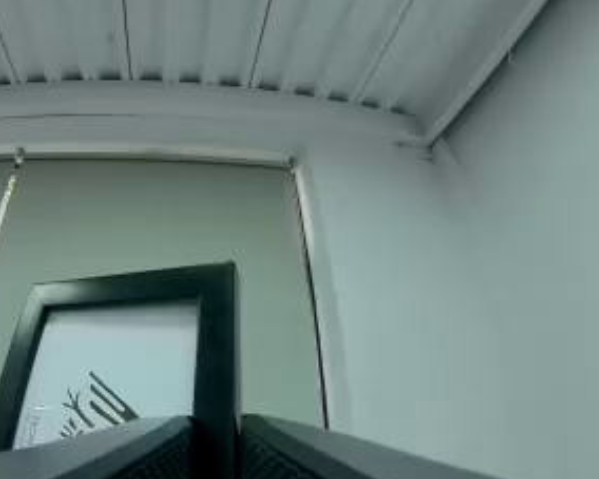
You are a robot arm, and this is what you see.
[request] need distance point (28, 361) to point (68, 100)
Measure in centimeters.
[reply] 189.8 cm.
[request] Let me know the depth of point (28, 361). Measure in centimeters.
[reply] 10.1 cm.
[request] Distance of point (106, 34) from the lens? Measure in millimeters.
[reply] 1274 mm.
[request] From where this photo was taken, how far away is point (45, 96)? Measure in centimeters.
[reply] 134.4 cm.
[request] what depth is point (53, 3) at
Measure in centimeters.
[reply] 102.6 cm.
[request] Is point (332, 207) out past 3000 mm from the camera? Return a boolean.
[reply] False
